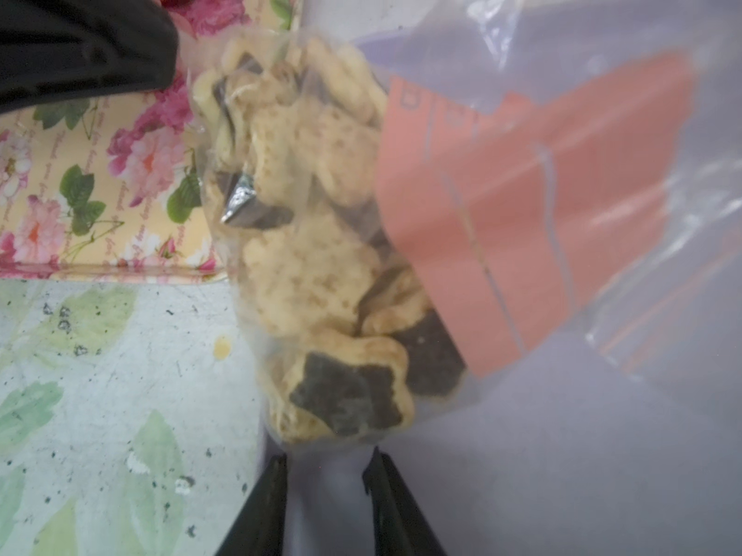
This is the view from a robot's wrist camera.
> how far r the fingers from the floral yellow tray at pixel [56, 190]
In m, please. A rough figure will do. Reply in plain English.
The floral yellow tray at pixel [56, 190] is 0.18 m away.
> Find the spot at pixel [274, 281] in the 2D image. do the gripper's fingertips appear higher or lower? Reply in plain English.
The gripper's fingertips are lower in the 2D image.
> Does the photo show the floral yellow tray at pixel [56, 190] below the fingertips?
No.
